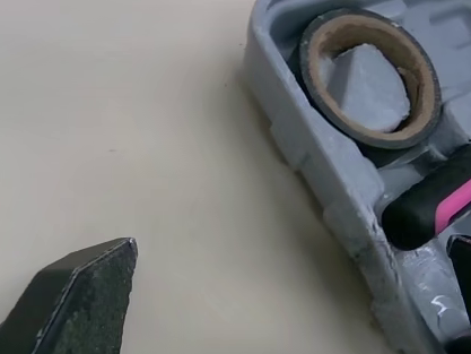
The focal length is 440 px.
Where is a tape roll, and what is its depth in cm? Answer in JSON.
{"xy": [368, 69], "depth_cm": 11.2}
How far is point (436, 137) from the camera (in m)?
0.121
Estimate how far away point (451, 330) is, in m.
0.108
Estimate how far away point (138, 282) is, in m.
0.098
